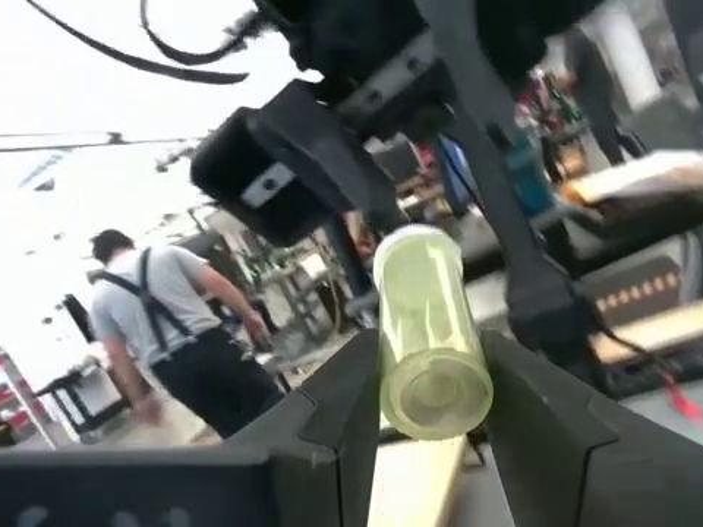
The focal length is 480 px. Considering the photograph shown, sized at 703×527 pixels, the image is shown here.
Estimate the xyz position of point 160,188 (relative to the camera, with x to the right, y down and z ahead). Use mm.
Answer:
(-1622, -644, 4178)

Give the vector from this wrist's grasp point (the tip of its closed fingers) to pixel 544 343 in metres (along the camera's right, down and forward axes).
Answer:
(0.189, 0.066, 0.387)

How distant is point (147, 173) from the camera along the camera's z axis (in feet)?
13.408

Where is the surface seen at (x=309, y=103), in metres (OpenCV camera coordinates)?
(-0.015, -0.061, 0.182)

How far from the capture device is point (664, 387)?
46.2cm

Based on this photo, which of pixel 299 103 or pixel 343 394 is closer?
pixel 343 394

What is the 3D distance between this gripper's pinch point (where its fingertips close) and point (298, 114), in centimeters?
11.3

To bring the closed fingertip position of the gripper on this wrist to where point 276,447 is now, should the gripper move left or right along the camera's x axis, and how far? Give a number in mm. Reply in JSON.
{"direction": "left", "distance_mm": 28}

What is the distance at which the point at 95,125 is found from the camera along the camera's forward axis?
360.2 centimetres

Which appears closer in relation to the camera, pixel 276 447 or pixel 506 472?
pixel 276 447

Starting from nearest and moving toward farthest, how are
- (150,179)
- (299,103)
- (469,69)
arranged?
(469,69)
(299,103)
(150,179)

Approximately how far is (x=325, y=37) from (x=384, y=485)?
44.1 centimetres

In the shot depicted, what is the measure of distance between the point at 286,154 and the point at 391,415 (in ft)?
0.433

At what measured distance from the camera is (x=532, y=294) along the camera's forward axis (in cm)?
48.3

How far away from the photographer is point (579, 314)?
0.474 m

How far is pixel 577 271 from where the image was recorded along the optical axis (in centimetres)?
84.3

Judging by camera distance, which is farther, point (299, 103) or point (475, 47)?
point (299, 103)

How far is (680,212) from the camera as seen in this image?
30.78 inches

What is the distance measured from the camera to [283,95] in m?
0.185

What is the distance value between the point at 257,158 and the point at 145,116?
4037 mm

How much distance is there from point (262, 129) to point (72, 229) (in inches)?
176.90

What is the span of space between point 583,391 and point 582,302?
456 mm

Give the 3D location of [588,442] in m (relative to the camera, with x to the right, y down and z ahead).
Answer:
(0.030, 0.023, 0.057)

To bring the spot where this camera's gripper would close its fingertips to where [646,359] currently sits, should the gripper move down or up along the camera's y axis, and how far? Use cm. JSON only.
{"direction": "down", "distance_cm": 8.6}

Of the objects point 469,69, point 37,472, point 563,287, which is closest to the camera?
point 37,472

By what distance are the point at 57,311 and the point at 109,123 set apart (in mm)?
1636

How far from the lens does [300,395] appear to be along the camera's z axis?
0.073m
